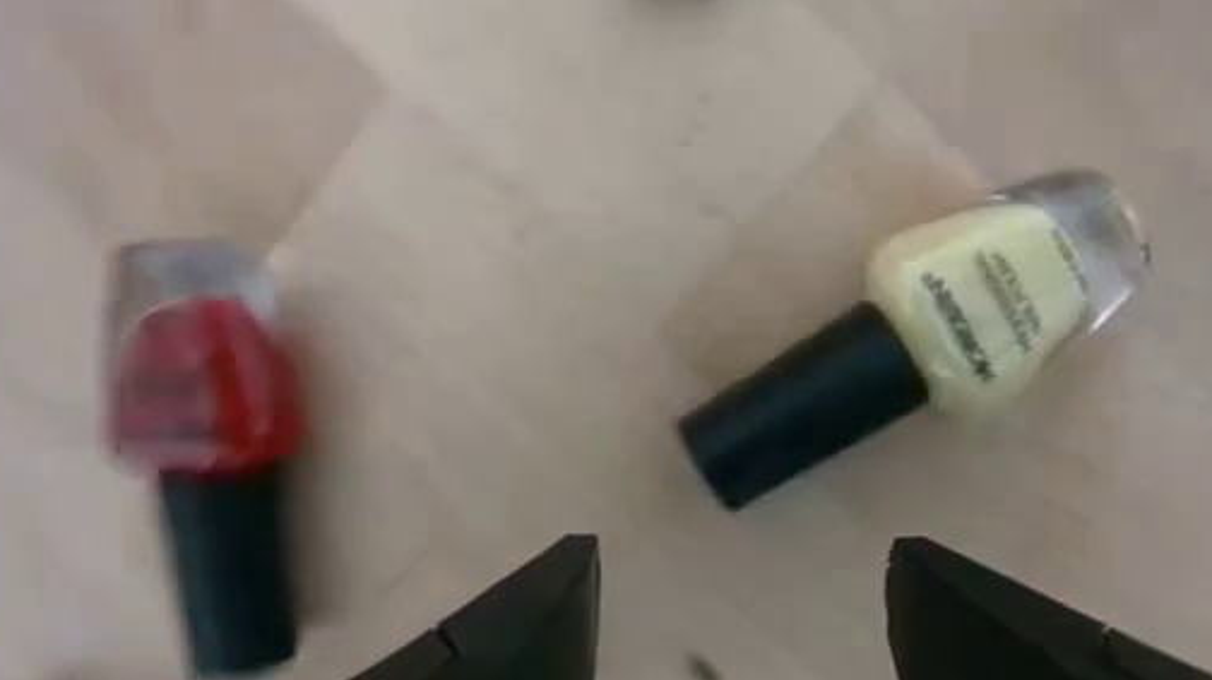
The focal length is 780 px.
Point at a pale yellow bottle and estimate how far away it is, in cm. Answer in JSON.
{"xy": [1008, 277], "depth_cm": 9.7}
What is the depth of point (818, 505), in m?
0.113
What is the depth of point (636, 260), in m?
0.109
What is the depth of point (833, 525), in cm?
11.3
